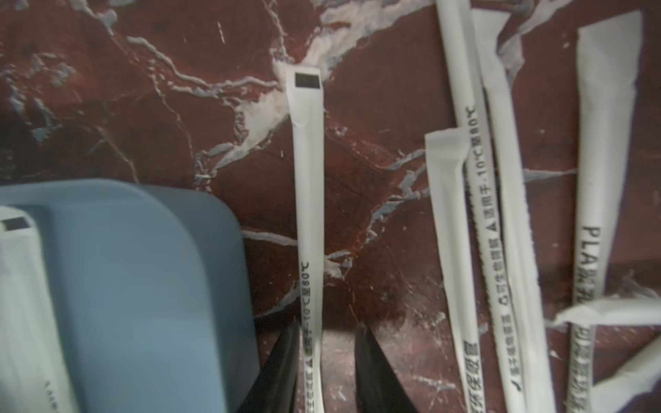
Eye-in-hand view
gripper cam: up or down to line up with the shallow grey-blue plastic tray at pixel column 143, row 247? -> Up from the camera's view.
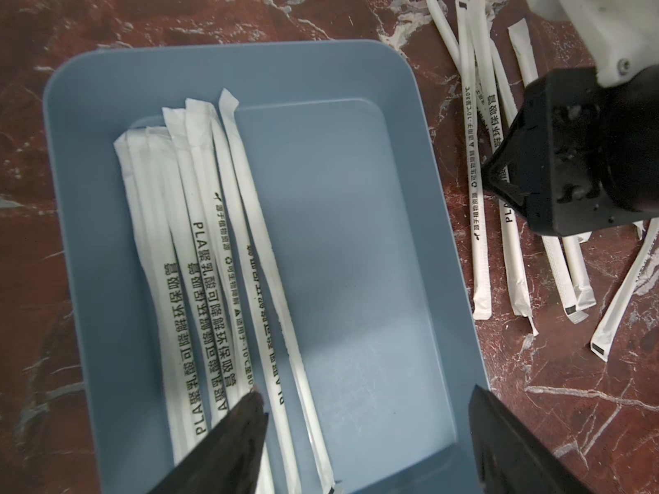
gripper cam: up or down to line up with the grey-blue storage box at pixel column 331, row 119? -> Up from the camera's view.
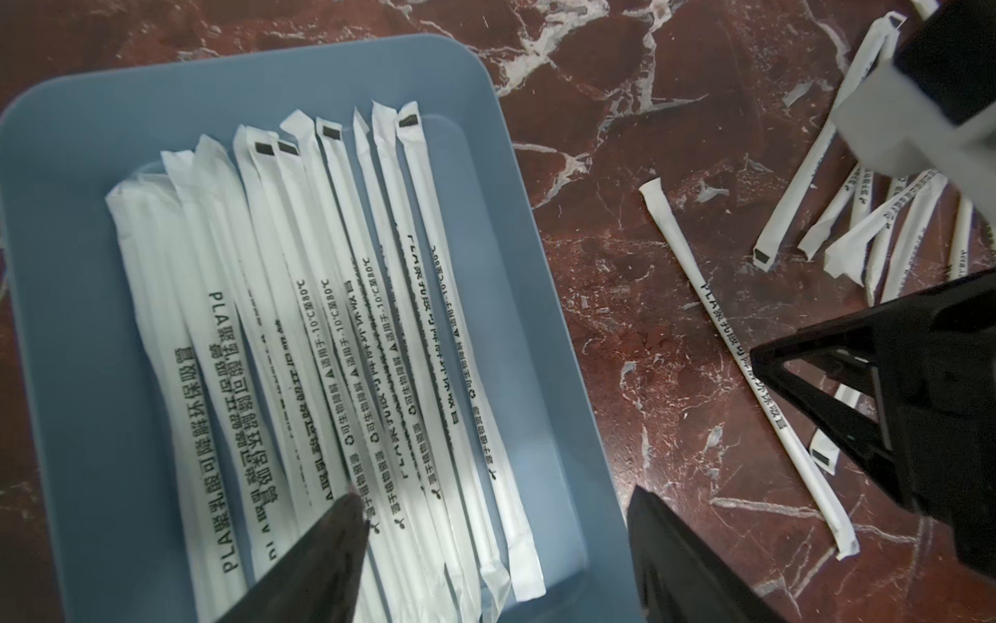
gripper cam: up or down to line up with the grey-blue storage box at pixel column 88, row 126? -> Up from the camera's view.
